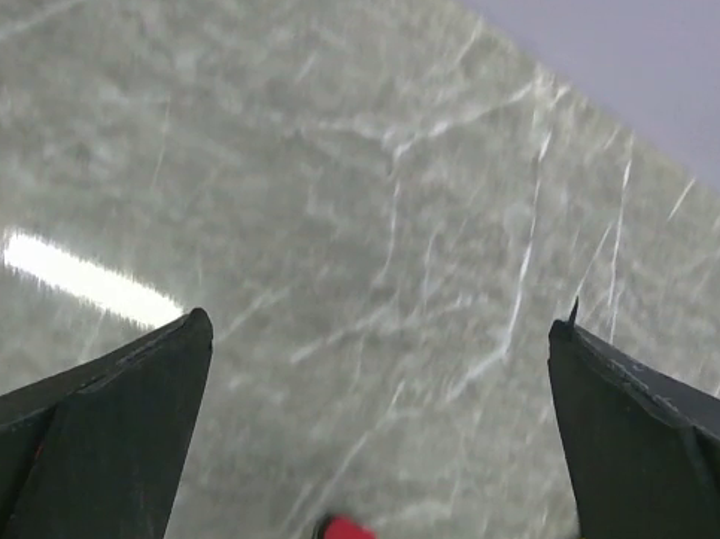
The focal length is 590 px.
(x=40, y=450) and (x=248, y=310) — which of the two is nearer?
(x=40, y=450)

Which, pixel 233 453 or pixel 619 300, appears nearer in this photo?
pixel 233 453

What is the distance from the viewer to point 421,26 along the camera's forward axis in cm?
48.5

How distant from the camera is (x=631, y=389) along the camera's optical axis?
0.316ft

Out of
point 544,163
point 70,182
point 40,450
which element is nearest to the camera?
point 40,450

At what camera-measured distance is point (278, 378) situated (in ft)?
1.335

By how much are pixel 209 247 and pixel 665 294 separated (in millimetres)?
429

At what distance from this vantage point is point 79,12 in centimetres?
39.0

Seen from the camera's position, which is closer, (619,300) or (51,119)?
(51,119)

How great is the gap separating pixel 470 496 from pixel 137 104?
37.2 cm

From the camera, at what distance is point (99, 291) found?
374 mm

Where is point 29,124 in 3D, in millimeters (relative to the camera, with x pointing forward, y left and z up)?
(372, 204, 90)

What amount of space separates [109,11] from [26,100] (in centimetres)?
8.2

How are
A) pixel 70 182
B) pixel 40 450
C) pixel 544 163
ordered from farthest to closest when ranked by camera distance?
pixel 544 163, pixel 70 182, pixel 40 450

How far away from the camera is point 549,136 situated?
1.707ft

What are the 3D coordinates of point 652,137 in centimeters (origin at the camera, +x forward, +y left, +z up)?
(56.4, -29.4, 13.3)

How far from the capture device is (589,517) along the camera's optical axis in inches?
4.51

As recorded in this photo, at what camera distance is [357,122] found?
17.81 inches

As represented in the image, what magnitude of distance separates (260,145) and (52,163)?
13.1 cm

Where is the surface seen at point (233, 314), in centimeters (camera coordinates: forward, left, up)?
(40.2, 8.5, -3.1)

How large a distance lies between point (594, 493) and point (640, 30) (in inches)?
18.11

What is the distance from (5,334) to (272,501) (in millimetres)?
194

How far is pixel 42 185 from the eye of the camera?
14.60 inches
